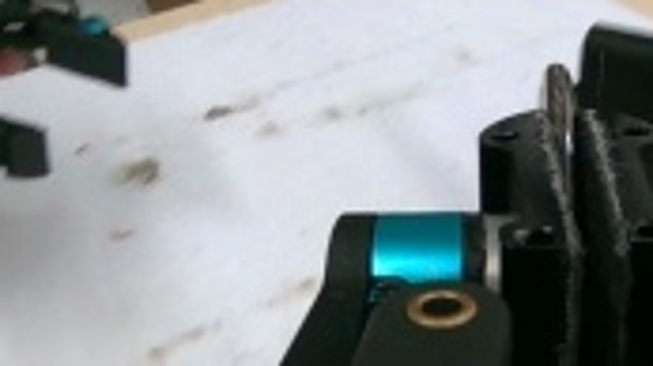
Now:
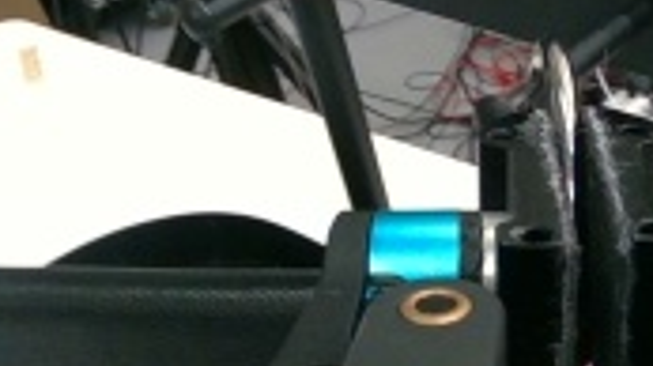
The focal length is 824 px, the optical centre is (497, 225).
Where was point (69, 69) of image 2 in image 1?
out of view
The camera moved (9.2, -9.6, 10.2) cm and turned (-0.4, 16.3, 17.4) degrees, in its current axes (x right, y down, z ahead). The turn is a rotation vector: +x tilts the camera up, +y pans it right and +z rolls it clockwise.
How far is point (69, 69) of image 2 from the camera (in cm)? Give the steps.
Same point in image 1: out of view, so can't triangulate
Estimated depth: about 55.3 cm
